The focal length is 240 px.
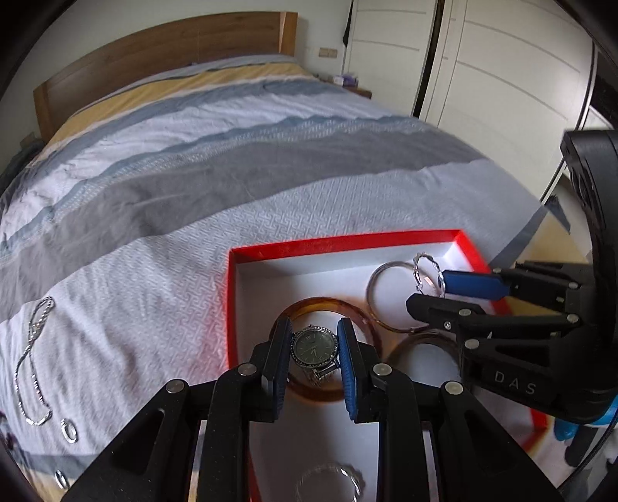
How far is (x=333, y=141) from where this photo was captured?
1.185 feet

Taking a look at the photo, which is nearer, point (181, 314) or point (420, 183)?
point (181, 314)

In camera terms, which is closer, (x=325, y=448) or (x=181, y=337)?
(x=325, y=448)

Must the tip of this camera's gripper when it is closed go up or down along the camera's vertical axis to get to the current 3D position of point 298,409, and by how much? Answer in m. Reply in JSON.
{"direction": "down", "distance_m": 0.058}

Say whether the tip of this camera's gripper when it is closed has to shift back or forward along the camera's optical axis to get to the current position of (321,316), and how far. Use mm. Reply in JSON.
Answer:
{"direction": "forward", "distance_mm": 41}

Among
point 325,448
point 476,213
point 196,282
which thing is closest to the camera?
point 325,448

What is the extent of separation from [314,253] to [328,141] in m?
0.266

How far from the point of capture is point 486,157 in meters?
0.474

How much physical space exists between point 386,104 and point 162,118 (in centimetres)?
147.1

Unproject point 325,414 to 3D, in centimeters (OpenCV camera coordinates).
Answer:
(0.7, 9.6, 12.8)

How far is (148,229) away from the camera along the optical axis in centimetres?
20.0

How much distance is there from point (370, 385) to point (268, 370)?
3.7 centimetres

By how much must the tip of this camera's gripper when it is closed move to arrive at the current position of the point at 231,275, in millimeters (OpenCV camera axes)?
(-54, -26, 20)

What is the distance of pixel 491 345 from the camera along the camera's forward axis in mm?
73

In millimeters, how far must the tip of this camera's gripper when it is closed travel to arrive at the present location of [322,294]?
54

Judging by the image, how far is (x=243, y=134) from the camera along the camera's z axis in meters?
0.370

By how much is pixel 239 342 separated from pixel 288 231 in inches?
4.51

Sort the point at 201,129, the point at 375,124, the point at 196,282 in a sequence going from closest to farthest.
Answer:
the point at 196,282
the point at 201,129
the point at 375,124

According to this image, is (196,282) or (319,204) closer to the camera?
(196,282)

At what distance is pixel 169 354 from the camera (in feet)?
0.446

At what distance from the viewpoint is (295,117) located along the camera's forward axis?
1.457ft

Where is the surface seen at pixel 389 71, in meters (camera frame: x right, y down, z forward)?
(0.516, -1.304, 1.171)

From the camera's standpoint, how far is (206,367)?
13.6 cm

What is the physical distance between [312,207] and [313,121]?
0.307 metres

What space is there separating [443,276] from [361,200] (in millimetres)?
127

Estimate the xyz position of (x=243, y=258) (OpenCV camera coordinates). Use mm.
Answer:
(-50, -3, 165)

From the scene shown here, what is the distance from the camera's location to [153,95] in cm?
68.8
